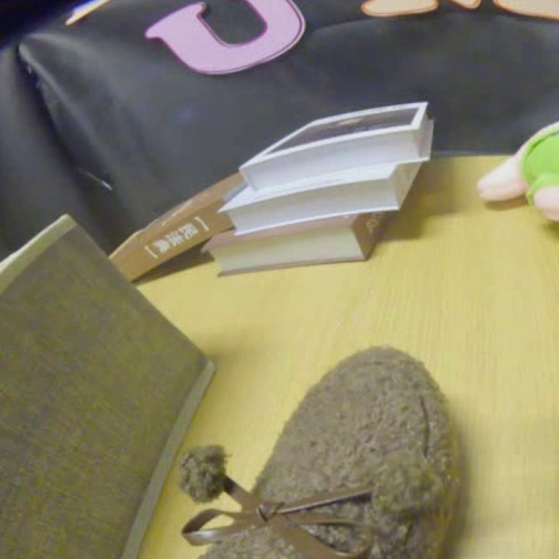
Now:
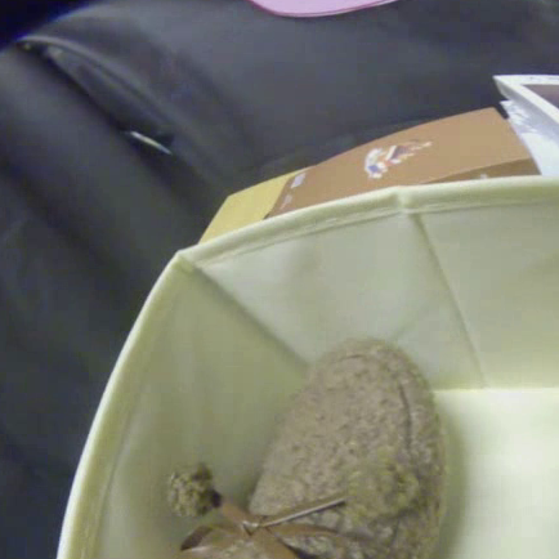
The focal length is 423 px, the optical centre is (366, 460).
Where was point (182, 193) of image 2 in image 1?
[107, 227]
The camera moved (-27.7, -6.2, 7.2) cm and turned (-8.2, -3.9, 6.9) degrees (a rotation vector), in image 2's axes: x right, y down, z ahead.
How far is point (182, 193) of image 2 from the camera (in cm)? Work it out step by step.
Match in image 1: (107, 227)
Lens distortion: too large to triangulate
Depth by eye ≈ 57.0 cm
